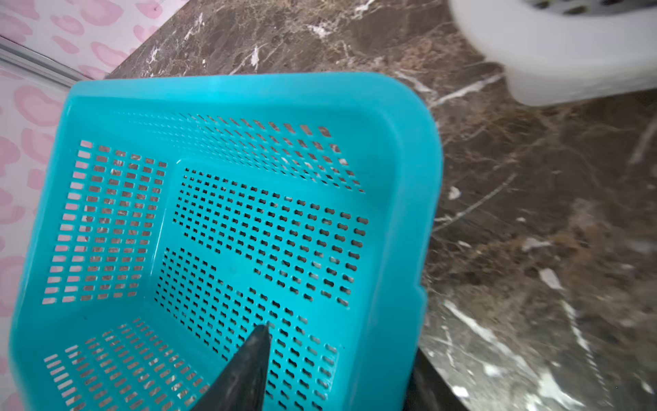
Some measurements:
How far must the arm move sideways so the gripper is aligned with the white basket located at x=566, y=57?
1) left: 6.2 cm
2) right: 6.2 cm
2
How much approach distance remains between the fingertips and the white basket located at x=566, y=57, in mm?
6 mm.
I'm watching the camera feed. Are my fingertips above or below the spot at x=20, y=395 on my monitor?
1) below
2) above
2
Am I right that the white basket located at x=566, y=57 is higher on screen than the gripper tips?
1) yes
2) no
1
